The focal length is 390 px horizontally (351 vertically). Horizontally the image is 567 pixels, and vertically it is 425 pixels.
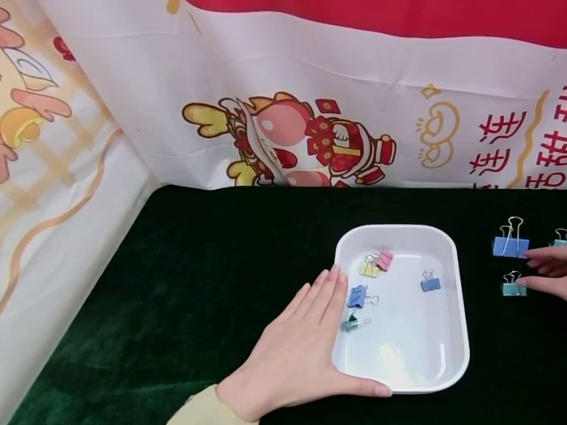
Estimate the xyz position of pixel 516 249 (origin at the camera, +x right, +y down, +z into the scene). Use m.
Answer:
(0.342, 0.060, 0.516)

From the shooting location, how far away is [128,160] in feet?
2.387

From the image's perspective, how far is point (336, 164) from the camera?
0.696 meters

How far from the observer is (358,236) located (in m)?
0.556

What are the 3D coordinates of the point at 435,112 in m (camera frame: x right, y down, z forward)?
(0.218, -0.164, 0.536)

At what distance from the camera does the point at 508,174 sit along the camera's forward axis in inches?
23.87

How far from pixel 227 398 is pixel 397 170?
0.455m

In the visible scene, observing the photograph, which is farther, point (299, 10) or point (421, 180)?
point (421, 180)

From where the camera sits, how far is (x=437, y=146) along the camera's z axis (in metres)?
0.585

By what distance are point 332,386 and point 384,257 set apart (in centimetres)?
23.5

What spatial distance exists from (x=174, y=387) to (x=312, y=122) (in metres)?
0.448

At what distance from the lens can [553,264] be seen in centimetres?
45.7

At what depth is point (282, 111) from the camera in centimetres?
61.4

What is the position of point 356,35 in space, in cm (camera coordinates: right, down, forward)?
(8.9, -24.2, 47.5)

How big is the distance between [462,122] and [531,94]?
0.102 m

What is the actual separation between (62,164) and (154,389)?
13.70 inches

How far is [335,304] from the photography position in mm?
457

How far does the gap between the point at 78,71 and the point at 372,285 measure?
1.738 feet

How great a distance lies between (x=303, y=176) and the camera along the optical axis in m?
0.710
